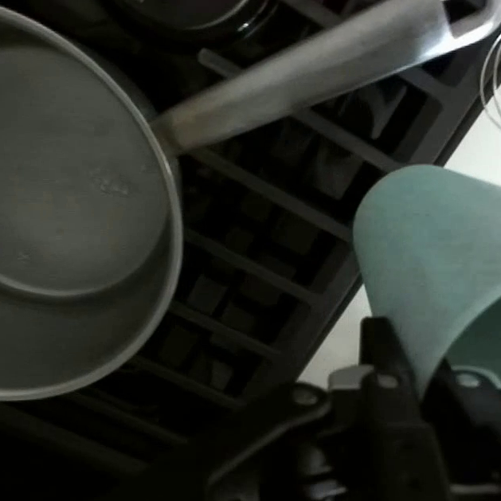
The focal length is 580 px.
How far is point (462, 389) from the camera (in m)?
0.125
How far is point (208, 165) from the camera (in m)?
0.351
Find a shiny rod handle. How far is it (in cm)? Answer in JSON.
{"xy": [400, 33], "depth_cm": 23.3}
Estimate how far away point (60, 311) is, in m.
0.366
